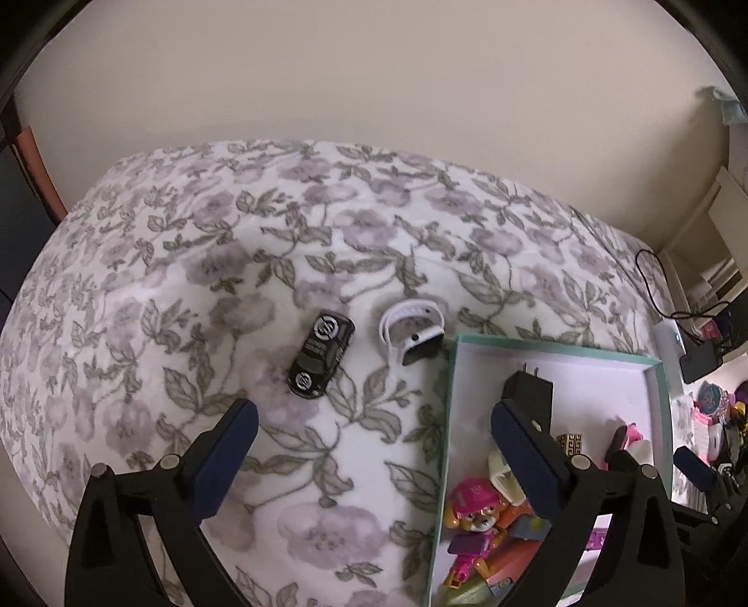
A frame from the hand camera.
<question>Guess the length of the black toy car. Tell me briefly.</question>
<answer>Estimated 0.070 m.</answer>
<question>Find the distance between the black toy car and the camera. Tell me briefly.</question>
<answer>Depth: 0.208 m.</answer>
